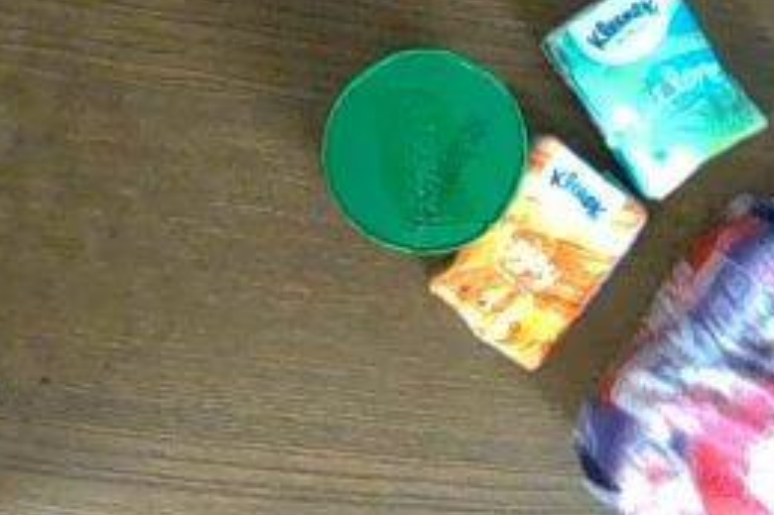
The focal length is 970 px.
Euclidean distance the teal packet at pixel [632, 55] to the green lid at pixel [427, 141] = 4.0 in
nearer to lens (the green lid at pixel [427, 141] / the teal packet at pixel [632, 55]) = the green lid
true width of the teal packet at pixel [632, 55] = 2.0 in
